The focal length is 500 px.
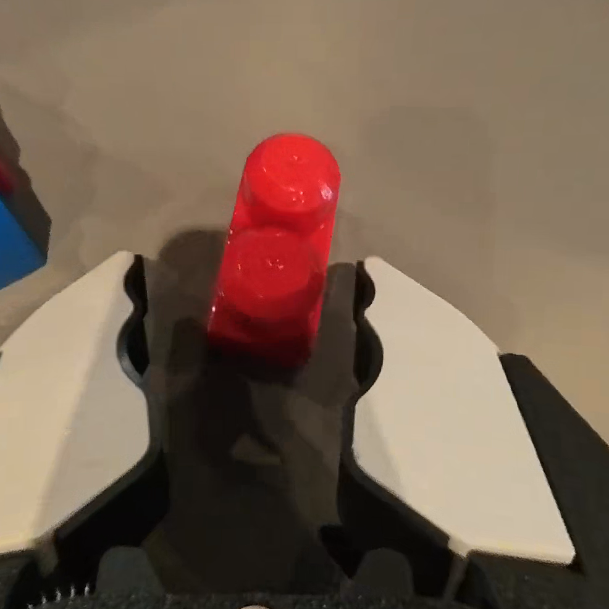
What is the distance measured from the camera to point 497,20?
0.740 feet

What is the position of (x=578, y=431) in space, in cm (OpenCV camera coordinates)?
(4.1, 1.9, 8.0)

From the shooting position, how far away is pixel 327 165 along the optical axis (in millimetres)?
138

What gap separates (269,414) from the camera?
5.95 inches

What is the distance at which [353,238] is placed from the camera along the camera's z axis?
17.7 centimetres

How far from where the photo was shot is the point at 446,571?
2.60 inches

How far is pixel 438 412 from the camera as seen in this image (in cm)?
8.2

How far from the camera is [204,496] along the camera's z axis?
0.14m

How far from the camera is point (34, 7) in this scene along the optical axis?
191 mm

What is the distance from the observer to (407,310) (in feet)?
0.34
